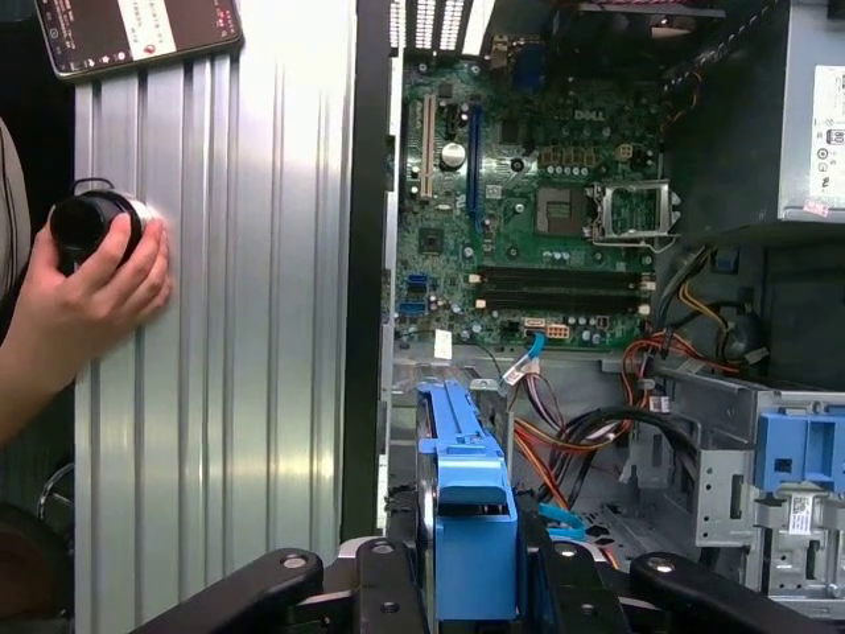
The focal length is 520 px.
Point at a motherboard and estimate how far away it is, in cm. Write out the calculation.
Position in the image: (511, 151)
Endpoints: (520, 342), (535, 73)
Size in the image = sqrt((535 - 520)^2 + (342 - 73)^2) = 269 px
Real size: about 23.0 cm
Distance from the camera = focal length * real size / size in the image = 520 * 23.0 / 269 = 44.5 cm
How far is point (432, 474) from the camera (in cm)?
14.9
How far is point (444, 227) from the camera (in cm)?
45.2
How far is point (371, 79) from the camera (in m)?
0.290
